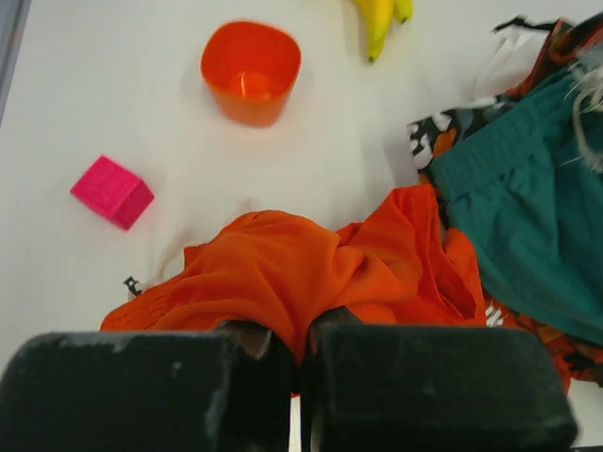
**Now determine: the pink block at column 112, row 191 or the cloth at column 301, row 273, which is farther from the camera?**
The farther one is the pink block.

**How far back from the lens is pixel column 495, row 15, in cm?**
Pixel column 495, row 15 sits about 59.7 cm away.

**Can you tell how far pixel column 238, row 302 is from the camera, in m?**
Pixel column 238, row 302 sits about 0.099 m away.

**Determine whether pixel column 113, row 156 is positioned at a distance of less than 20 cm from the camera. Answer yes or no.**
no

